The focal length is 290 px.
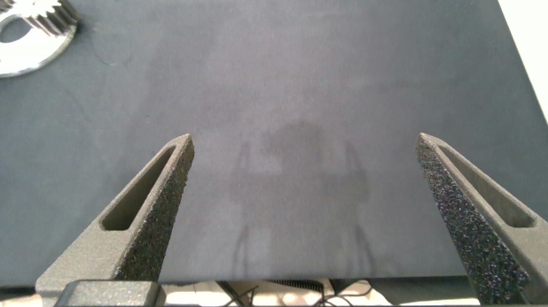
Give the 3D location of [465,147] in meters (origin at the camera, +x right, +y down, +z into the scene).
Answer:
(0.189, -0.006, 0.280)

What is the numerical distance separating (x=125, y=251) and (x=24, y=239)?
11.15 inches

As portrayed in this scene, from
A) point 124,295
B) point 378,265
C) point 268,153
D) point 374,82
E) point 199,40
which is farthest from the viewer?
point 199,40

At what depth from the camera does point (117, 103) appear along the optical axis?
0.317m

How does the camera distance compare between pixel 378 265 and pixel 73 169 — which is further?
pixel 73 169

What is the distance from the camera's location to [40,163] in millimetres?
295

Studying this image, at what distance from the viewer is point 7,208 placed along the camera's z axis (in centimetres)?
28.0

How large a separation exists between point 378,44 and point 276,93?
5.25 inches

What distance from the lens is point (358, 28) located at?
1.113 ft

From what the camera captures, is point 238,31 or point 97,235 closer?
point 97,235

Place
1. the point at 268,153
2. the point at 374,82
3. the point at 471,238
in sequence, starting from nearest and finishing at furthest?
the point at 471,238 → the point at 268,153 → the point at 374,82

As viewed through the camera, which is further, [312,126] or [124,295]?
[312,126]

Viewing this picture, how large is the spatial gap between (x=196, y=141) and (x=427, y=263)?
9.52 inches

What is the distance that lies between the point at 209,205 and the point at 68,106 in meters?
0.201

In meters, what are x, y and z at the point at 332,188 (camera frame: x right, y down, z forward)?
(0.055, 0.033, 0.271)

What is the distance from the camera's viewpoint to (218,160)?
286mm

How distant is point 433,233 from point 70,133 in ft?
1.225

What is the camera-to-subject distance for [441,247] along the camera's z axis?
0.247 metres

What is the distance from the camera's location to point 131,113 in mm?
311

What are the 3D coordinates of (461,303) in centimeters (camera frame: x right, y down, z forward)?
(15.4, 12.3, 23.2)

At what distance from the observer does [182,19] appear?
35.7 cm

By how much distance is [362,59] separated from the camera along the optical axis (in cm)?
32.2

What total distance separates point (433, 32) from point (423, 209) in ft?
0.697
